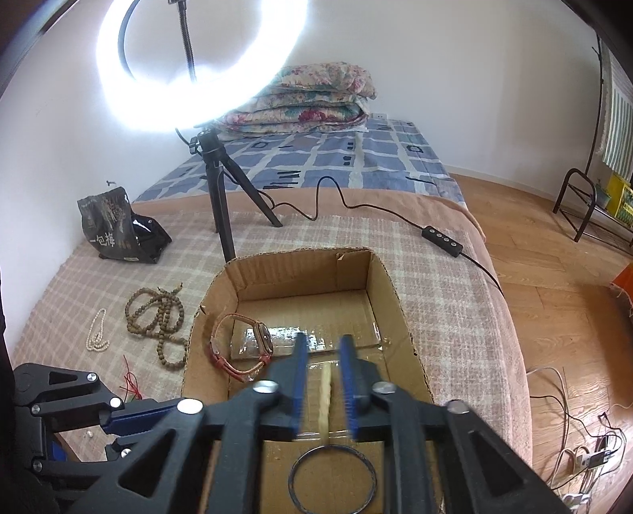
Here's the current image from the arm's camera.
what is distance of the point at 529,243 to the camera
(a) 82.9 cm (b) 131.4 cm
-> (a) 82.9 cm
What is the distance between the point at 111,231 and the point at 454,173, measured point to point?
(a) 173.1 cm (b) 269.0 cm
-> (a) 173.1 cm
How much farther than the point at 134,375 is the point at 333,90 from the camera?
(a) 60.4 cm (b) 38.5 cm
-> (a) 60.4 cm
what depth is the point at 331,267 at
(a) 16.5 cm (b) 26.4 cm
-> (b) 26.4 cm
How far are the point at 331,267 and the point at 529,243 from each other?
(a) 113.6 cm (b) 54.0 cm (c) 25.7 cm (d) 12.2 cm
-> (a) 113.6 cm
